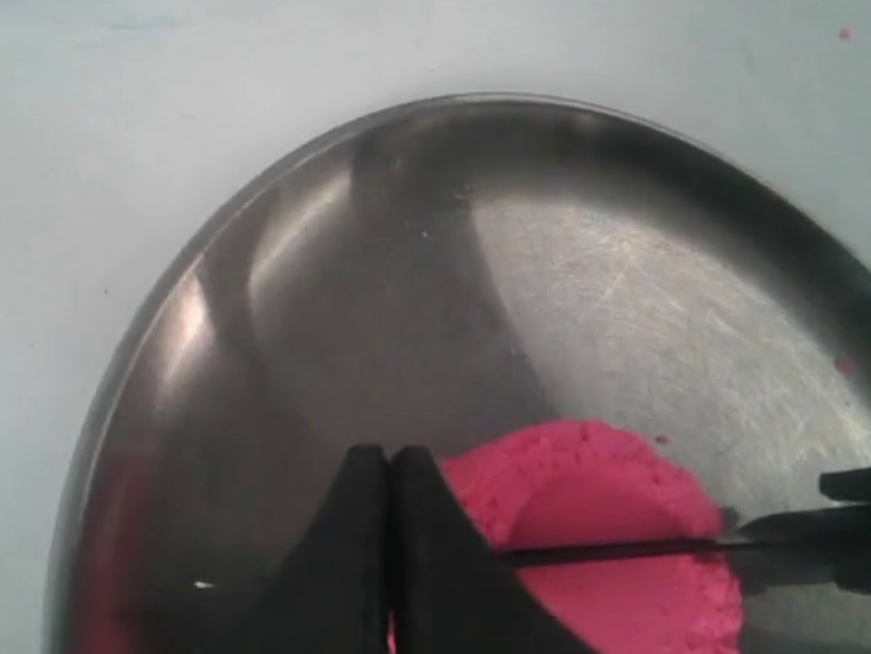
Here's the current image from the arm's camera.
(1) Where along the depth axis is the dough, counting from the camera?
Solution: ~14.6 cm
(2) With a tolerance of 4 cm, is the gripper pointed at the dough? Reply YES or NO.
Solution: NO
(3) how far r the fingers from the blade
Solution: ~5.5 cm
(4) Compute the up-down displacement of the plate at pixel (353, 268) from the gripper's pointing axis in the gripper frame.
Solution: Up by 1.1 cm
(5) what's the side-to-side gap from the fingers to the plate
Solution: Left by 0.8 cm
